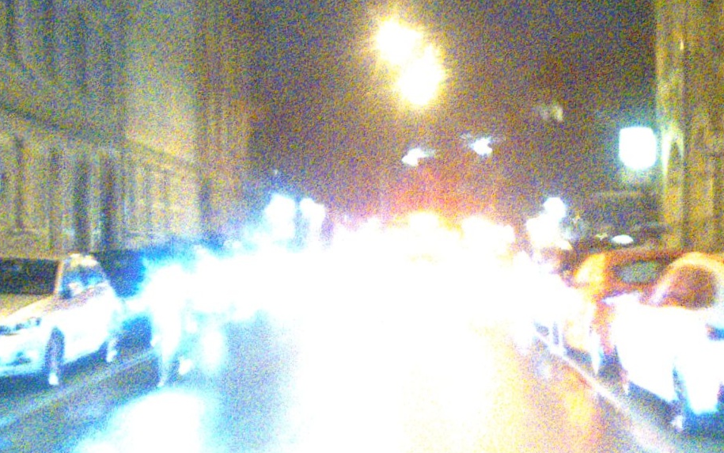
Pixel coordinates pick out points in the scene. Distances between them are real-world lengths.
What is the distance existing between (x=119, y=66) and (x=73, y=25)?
4.69 meters

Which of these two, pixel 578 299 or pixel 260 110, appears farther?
pixel 260 110

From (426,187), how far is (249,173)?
15641 millimetres

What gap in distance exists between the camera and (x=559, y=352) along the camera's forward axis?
1836cm

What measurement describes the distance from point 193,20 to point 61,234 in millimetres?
20647

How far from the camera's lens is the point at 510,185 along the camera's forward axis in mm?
67546

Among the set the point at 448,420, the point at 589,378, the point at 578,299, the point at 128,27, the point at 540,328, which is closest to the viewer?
the point at 448,420

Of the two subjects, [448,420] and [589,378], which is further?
[589,378]

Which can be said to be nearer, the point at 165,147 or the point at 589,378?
the point at 589,378

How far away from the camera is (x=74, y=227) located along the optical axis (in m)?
34.8

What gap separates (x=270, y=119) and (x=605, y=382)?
56351 mm

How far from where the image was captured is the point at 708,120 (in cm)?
2643

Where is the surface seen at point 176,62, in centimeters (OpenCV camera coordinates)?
(-672, -567, 4714)

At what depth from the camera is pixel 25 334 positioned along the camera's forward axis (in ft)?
48.5

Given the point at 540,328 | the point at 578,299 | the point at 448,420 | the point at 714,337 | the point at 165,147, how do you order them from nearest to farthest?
the point at 714,337, the point at 448,420, the point at 578,299, the point at 540,328, the point at 165,147

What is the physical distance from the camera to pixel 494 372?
1594 centimetres

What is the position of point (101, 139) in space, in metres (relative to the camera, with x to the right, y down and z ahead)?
(-7.17, -2.28, 36.02)

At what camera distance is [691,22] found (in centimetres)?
2820

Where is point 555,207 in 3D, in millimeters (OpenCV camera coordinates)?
(10280, -958, 67141)

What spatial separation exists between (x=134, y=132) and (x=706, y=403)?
32.1 m

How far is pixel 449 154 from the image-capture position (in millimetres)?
76678

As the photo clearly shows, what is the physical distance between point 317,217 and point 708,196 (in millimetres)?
38901

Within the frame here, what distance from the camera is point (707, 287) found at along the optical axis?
1035 cm
